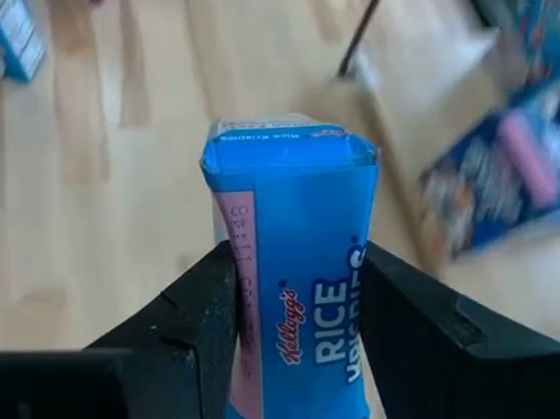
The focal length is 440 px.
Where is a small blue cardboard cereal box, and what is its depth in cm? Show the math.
Pixel: (509, 180)
Edges: (476, 127), (515, 235)
Apparent span = sqrt((515 - 476)^2 + (235 - 127)^2) = 115 px
Actual span ≈ 7.1 cm
Distance = focal length * actual span / apparent span = 440 * 7.1 / 115 = 27.2 cm
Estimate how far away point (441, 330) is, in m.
0.064
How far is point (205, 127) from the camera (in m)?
0.417
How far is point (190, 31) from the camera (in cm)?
45.9
